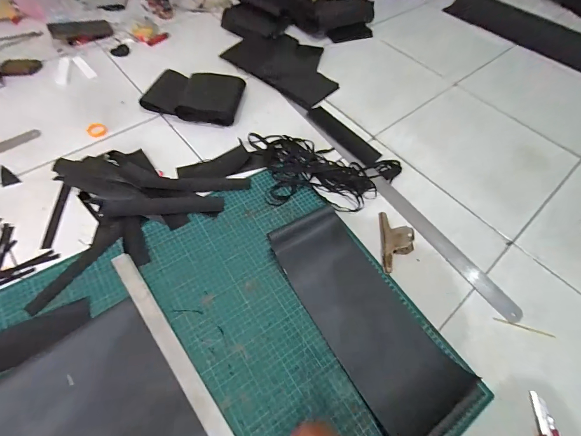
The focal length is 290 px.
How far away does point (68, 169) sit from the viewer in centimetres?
65.8

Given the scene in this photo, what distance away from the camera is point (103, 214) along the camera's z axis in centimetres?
59.9

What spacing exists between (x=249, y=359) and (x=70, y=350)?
0.927 ft

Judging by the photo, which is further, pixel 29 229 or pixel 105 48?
pixel 105 48

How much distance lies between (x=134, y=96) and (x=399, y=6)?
1.08 metres

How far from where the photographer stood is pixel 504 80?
1.06 meters

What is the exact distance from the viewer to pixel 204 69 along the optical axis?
87.7 centimetres

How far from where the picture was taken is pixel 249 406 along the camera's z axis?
44.5cm

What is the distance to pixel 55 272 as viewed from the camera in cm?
53.4

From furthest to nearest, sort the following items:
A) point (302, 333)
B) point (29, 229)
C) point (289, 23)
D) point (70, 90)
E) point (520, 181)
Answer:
1. point (289, 23)
2. point (70, 90)
3. point (520, 181)
4. point (29, 229)
5. point (302, 333)

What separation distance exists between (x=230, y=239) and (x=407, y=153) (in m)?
0.63

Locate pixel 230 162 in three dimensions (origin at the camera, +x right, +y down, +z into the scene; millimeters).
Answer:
(-142, -131, 693)

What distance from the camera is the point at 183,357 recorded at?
1.535ft

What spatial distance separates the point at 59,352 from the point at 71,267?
0.15 metres

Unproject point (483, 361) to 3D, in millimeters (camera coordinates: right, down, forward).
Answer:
(326, 243, 493)

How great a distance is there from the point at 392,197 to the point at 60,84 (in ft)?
3.06

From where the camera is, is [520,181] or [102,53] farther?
[102,53]

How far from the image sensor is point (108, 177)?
0.64 m

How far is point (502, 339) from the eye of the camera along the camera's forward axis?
0.53 metres

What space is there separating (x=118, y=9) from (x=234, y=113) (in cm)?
72.1

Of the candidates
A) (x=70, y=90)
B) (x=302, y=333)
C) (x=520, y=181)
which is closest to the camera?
(x=302, y=333)

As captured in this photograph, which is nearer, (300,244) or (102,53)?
(300,244)

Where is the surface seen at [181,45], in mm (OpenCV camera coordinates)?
(-349, -554, 936)
